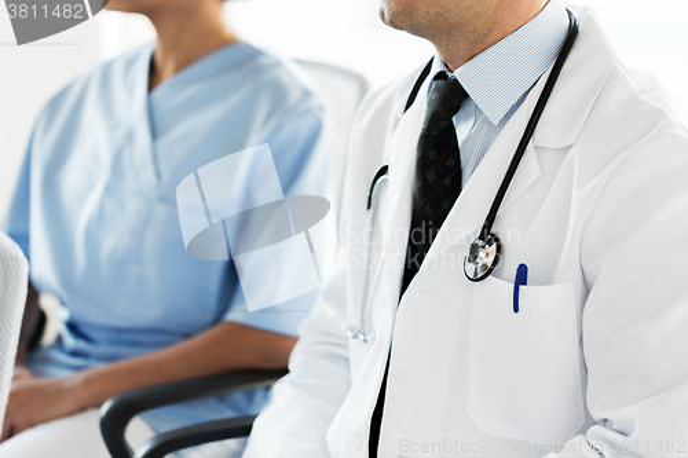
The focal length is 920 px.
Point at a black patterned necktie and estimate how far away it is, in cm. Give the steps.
Pixel: (435, 171)
Opposite edges: (402, 292), (452, 77)
Size in pixels = sqrt((452 - 402)^2 + (292 - 77)^2) = 221 px
Physical size ≈ 22.1 cm
Depth = focal length * physical size / size in pixels = 920 * 22.1 / 221 = 92.0 cm
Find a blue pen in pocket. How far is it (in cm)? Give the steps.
Pixel: (519, 284)
Opposite edges: (515, 312), (523, 264)
Size in pixels = sqrt((523 - 515)^2 + (312 - 264)^2) = 49 px
Physical size ≈ 4.4 cm
Depth = focal length * physical size / size in pixels = 920 * 4.4 / 49 = 82.6 cm
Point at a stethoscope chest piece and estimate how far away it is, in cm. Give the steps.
Pixel: (482, 257)
Opposite edges: (469, 279), (496, 235)
Size in pixels = sqrt((496 - 469)^2 + (279 - 235)^2) = 52 px
Physical size ≈ 4.6 cm
Depth = focal length * physical size / size in pixels = 920 * 4.6 / 52 = 81.4 cm
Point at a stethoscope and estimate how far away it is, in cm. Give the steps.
Pixel: (486, 238)
Opposite edges: (362, 340), (577, 18)
Size in pixels = sqrt((577 - 362)^2 + (340 - 18)^2) = 387 px
Physical size ≈ 35.2 cm
Depth = focal length * physical size / size in pixels = 920 * 35.2 / 387 = 83.7 cm
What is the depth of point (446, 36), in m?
0.901
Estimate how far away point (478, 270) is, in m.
0.838
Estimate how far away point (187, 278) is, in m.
1.138
